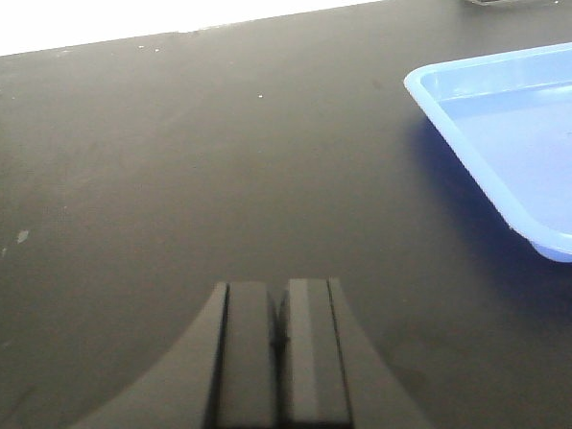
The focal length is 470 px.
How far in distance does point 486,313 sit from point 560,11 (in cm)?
52.9

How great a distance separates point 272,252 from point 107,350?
114 millimetres

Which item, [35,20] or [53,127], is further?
[35,20]

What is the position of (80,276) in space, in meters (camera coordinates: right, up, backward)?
(-0.139, -0.042, -0.321)

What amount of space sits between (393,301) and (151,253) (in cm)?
16.6

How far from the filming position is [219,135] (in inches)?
17.90

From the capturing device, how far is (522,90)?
17.42 inches

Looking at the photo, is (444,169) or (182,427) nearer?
(182,427)

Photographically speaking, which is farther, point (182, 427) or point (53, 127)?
point (53, 127)

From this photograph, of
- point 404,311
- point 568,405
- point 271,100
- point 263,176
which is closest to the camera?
point 568,405

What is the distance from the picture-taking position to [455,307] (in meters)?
0.265

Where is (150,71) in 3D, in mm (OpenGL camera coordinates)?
(-179, 189, -616)

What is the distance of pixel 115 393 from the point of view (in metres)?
0.245

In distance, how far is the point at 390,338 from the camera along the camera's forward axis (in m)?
0.254

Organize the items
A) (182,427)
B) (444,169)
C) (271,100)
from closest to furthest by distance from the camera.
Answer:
(182,427), (444,169), (271,100)

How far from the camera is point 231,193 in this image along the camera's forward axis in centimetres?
37.6

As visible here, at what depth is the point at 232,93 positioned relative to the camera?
1.735ft

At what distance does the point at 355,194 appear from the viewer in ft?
1.163

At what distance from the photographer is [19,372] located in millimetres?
265

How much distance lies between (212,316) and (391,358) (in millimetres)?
169

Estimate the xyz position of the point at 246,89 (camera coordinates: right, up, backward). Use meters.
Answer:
(-0.045, 0.142, -0.534)

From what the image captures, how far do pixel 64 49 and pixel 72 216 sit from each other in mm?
465

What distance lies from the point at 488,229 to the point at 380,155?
0.113 m
